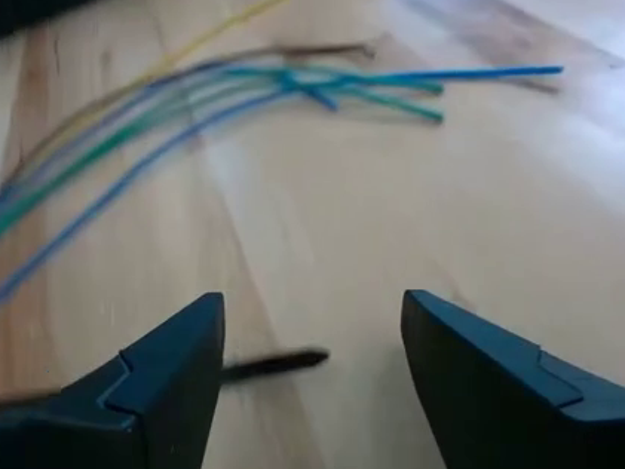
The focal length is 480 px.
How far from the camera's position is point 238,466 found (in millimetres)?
97

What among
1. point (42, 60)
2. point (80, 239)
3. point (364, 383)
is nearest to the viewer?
point (364, 383)

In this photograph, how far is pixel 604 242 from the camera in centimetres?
11.5

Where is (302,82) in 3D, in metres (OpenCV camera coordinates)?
(-0.004, -0.058, 0.184)

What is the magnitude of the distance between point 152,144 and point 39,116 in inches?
2.99

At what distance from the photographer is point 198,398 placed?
0.080m

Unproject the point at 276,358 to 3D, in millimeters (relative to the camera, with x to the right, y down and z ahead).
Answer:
(-8, 29, 112)

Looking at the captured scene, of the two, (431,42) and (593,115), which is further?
(431,42)

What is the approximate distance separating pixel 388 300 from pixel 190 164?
87 millimetres

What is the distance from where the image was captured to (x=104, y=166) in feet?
0.571

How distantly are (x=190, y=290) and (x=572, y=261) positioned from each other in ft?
0.310

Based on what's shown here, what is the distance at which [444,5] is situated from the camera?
0.201 metres

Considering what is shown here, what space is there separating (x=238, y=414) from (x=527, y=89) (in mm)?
131

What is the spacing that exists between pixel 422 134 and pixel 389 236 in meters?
0.042

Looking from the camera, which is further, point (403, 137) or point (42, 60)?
point (42, 60)

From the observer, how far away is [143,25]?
0.251 meters

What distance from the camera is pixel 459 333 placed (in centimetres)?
8.3

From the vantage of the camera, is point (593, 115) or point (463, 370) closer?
point (463, 370)

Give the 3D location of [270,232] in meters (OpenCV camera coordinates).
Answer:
(-0.012, -0.001, 0.137)

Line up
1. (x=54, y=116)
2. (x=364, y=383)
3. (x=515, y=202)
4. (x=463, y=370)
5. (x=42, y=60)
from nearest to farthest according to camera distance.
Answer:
(x=463, y=370), (x=364, y=383), (x=515, y=202), (x=54, y=116), (x=42, y=60)

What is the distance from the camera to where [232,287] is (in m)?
0.127

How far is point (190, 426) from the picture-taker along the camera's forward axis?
7.5 centimetres

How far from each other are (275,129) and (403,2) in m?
0.092
